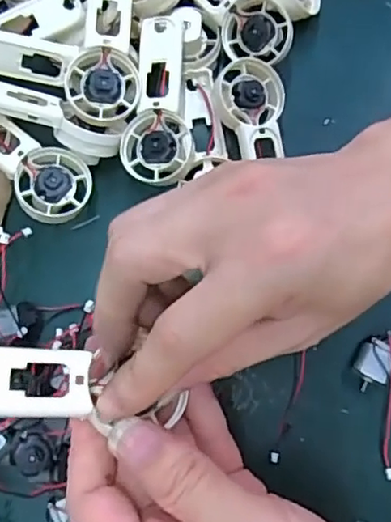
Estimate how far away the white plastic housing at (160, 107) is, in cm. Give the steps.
Endpoints: (157, 16), (157, 187)
Real size ≈ 9.6 cm
Size in the image = 187 − 16 = 171 px
Focal length ≈ 610 px
Depth = focal length × real size ÷ size in the image = 610 × 9.6 ÷ 171 = 34.2 cm
